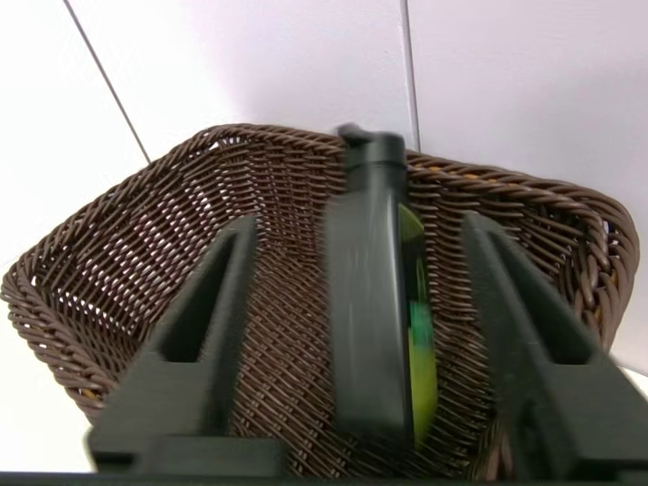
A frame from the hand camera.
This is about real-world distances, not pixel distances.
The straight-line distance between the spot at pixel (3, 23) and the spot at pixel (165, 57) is 17cm.
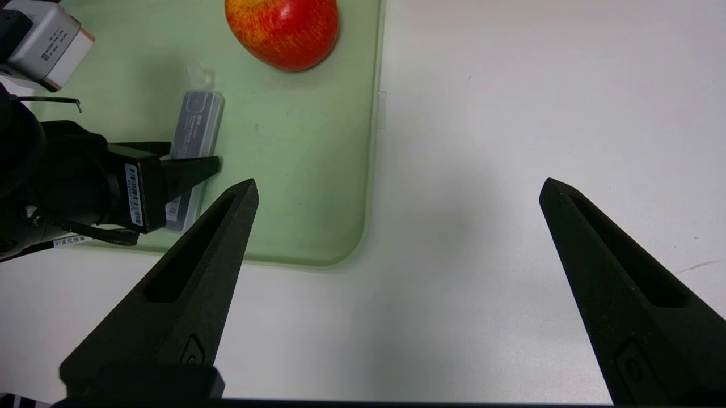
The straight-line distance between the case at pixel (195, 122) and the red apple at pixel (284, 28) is 12cm.
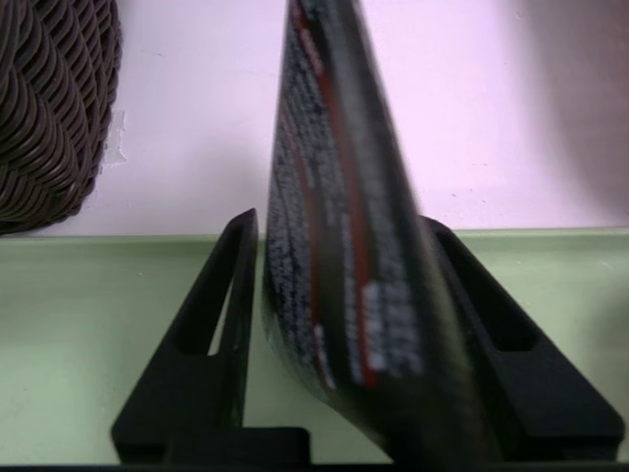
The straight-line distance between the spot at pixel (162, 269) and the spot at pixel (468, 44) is 19cm.
